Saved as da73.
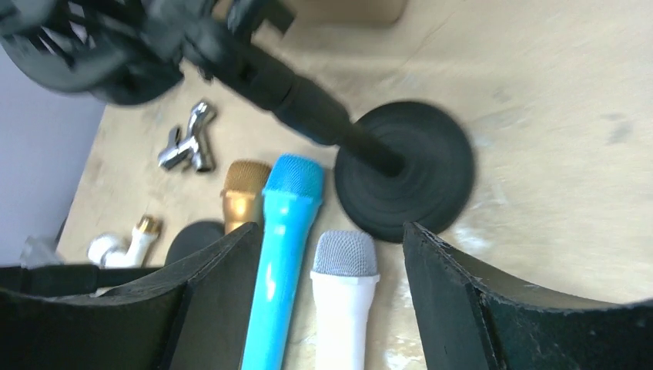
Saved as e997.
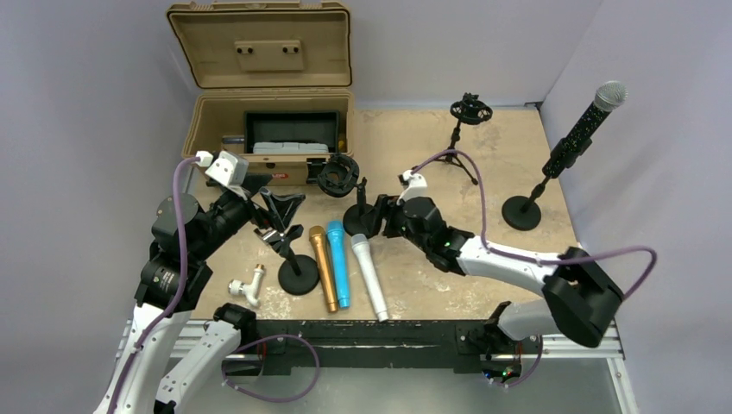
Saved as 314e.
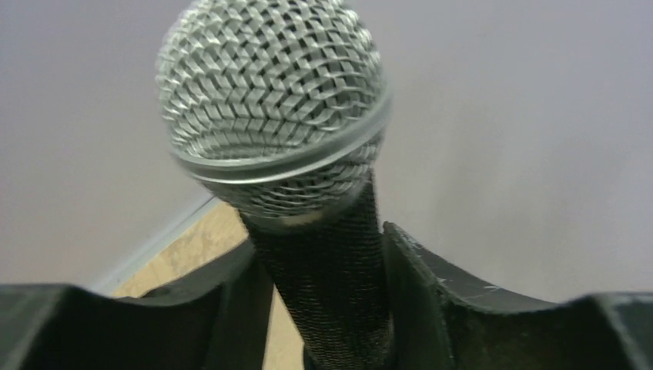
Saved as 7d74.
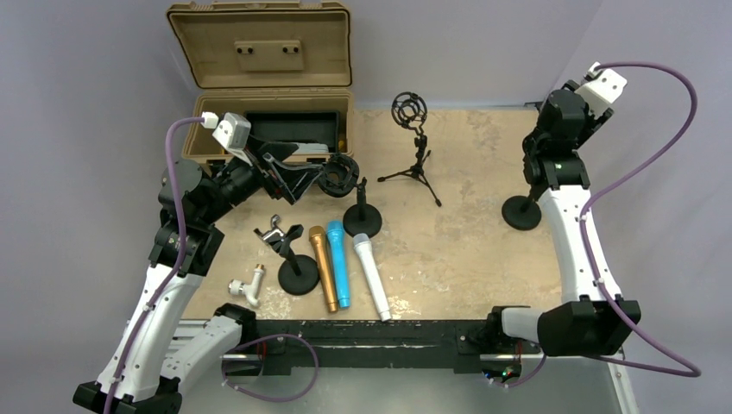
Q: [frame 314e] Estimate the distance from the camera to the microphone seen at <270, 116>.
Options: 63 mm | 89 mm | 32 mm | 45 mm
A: 63 mm
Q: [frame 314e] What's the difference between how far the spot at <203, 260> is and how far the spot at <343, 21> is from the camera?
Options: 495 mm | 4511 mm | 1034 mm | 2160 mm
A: 495 mm
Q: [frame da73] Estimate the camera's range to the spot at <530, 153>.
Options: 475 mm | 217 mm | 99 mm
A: 217 mm
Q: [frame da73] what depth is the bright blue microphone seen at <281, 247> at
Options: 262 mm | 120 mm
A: 262 mm
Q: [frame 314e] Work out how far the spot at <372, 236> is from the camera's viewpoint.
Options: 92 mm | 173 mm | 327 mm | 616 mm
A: 92 mm
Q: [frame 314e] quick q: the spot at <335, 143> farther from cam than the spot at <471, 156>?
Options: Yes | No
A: No
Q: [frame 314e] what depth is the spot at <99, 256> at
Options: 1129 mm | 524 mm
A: 524 mm
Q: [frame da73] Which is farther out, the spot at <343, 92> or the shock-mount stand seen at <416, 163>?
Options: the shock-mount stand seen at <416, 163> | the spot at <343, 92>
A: the spot at <343, 92>
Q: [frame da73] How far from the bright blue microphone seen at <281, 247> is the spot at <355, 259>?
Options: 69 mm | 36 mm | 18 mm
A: 69 mm
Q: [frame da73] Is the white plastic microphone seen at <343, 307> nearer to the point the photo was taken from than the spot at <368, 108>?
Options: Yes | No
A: Yes
